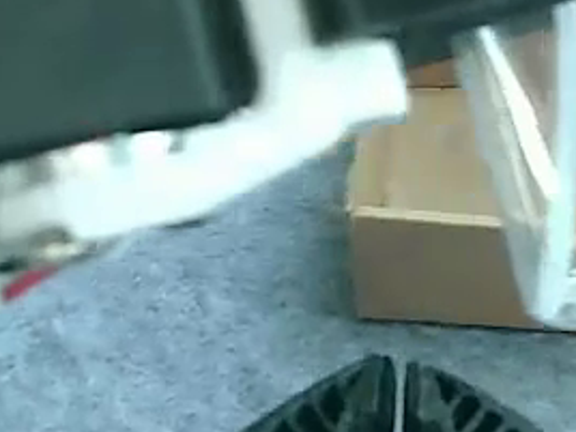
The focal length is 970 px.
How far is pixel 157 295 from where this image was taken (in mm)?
315

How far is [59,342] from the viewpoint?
301mm

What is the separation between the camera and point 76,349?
0.298 m

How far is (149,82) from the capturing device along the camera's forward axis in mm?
80

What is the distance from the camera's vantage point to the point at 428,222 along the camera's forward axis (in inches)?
10.57

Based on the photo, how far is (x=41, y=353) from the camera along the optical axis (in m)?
0.298

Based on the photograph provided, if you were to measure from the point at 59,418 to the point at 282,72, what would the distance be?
0.215 metres

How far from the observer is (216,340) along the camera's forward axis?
0.296 meters

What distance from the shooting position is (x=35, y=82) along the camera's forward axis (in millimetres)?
79

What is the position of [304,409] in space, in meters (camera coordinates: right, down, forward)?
(0.002, 0.023, 0.117)

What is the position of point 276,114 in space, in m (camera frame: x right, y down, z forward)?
(-0.001, -0.008, 0.082)

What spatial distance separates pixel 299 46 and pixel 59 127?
0.020 metres

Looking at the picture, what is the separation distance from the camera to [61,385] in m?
0.287

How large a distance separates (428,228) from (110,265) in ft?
0.367

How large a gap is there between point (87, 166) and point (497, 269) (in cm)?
20.8

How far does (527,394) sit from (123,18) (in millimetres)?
217

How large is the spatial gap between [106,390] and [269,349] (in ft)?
0.150

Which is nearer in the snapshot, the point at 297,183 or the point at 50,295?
the point at 50,295

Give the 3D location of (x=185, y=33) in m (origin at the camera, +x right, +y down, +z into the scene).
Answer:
(-0.008, -0.015, 0.080)
